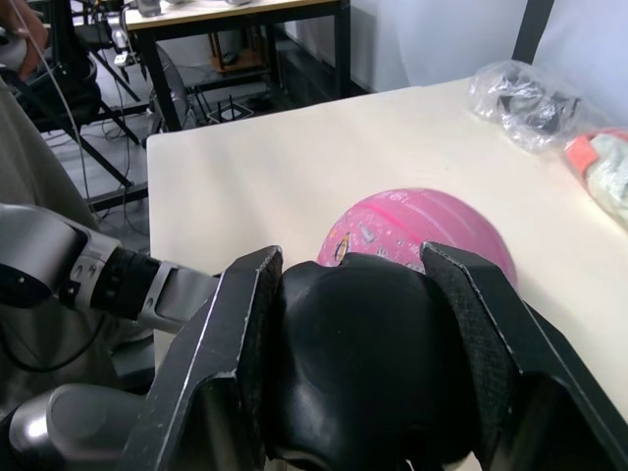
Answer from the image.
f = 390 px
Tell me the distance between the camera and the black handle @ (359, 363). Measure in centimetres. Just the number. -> 6.6
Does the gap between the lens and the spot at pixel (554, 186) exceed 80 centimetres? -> no
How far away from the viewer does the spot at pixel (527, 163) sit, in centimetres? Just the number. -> 63.1
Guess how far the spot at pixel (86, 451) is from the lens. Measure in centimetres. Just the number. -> 40.9
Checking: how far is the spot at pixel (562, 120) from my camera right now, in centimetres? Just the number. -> 63.6
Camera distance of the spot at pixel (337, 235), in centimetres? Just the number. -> 33.3
